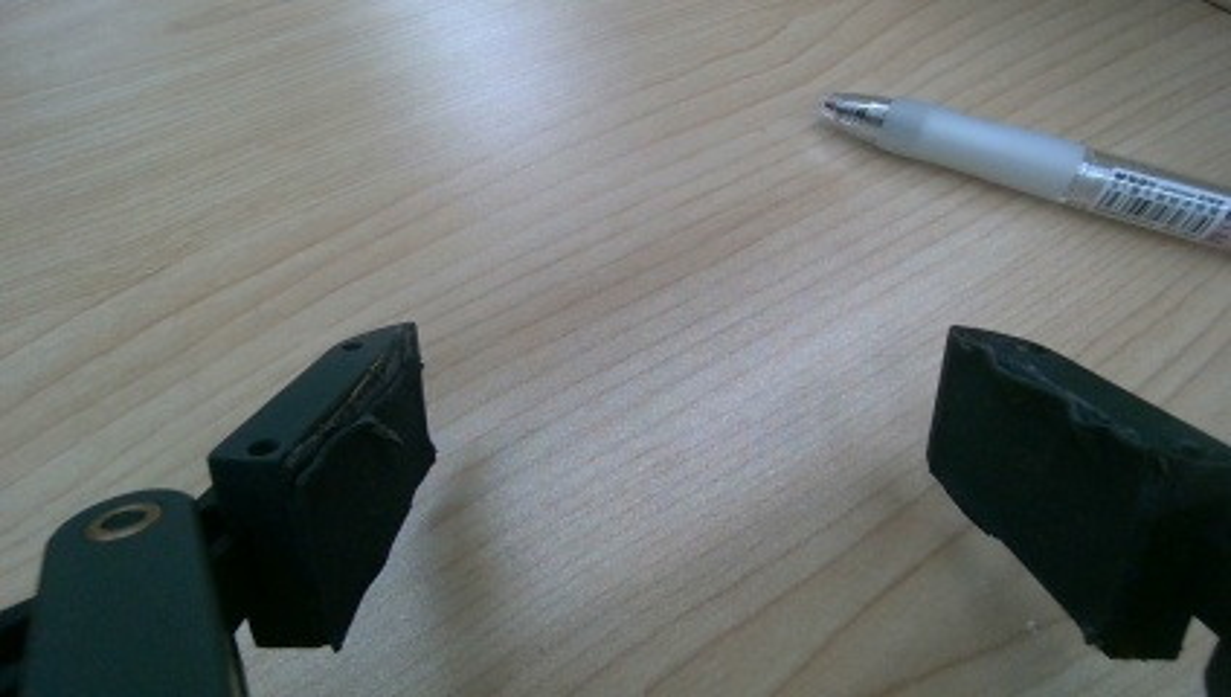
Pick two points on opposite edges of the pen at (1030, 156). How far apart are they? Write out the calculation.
Real size ≈ 1.1 cm
Endpoints: (1021, 189), (1038, 133)
Apparent size = sqrt((1038 - 1021)^2 + (189 - 133)^2) = 59 px
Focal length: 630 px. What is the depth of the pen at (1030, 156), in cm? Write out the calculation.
Depth = focal length * real size / apparent size = 630 * 1.1 / 59 = 11.7 cm
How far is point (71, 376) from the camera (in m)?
0.124
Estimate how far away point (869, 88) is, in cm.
15.4
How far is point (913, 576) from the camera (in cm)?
9.8
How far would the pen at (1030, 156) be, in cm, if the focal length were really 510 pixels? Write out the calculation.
Depth = focal length * real size / apparent size = 510 * 1.1 / 59 = 9.5 cm
